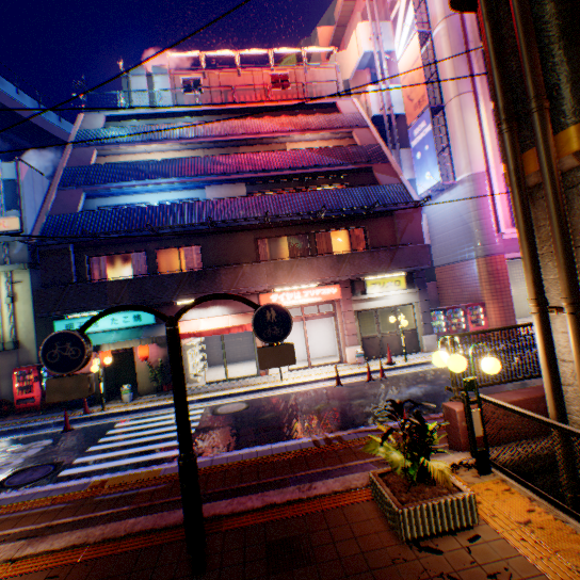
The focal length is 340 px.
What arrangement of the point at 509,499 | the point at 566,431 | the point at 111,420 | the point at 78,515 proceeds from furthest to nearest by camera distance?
the point at 111,420 → the point at 78,515 → the point at 509,499 → the point at 566,431

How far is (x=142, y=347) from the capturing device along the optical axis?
15900 millimetres

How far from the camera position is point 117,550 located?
4918 millimetres

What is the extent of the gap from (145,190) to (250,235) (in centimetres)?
644

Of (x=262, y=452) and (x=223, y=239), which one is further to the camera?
(x=223, y=239)

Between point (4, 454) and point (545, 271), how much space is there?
15253mm

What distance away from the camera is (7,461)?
1036 cm

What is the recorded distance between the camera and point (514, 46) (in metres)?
4.94

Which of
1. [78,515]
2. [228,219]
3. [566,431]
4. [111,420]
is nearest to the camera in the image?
[566,431]

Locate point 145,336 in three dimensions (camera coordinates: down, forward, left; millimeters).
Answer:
(2081, 15368, 6501)

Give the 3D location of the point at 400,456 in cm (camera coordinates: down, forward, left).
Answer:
(221, 455, -146)

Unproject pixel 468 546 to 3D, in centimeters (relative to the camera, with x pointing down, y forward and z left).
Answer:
(308, 414, -214)

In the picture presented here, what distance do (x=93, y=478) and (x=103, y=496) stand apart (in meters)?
1.18

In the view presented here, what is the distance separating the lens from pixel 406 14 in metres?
20.5

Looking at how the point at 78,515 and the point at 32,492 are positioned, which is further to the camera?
the point at 32,492

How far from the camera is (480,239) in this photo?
724 inches

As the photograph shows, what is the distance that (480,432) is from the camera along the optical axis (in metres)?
5.66

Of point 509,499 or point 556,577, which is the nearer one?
point 556,577

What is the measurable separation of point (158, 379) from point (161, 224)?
24.0 feet

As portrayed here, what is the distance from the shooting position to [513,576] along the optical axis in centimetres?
366

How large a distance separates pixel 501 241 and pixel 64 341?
789 inches

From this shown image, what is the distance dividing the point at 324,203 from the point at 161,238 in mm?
8078

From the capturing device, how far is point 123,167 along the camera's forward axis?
1800 cm
